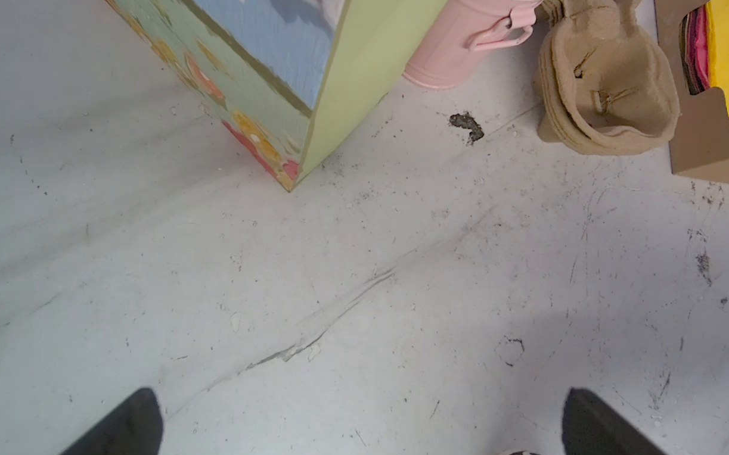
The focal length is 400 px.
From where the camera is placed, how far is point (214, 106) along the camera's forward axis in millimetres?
270

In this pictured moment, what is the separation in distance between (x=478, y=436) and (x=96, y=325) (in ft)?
0.87

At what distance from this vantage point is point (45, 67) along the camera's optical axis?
10.31 inches

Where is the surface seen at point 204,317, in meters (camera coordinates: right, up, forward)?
(-0.104, -0.054, 0.269)

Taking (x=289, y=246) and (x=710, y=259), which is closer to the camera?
(x=289, y=246)

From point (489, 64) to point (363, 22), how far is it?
0.27 meters

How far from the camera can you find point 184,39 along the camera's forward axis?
19.6 cm

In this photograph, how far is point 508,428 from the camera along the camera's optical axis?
0.31 meters

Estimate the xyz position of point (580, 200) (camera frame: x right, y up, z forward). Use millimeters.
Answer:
(189, 23, 350)

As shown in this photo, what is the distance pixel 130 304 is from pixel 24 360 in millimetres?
60

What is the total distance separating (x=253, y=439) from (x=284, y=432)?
0.064ft

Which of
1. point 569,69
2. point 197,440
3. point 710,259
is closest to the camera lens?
point 197,440

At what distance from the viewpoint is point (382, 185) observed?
12.11 inches

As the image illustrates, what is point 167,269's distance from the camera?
267 millimetres

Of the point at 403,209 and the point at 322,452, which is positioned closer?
the point at 322,452

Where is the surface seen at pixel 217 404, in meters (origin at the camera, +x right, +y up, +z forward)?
(-0.092, -0.103, 0.266)

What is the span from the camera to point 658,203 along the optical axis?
36.9 centimetres

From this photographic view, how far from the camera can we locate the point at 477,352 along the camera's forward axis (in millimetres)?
310

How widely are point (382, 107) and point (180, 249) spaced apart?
0.18 metres

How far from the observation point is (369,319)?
29.4 cm

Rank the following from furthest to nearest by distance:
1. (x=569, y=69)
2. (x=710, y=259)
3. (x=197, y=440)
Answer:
1. (x=710, y=259)
2. (x=569, y=69)
3. (x=197, y=440)

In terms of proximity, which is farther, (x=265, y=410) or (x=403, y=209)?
(x=403, y=209)

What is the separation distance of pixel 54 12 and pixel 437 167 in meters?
0.29
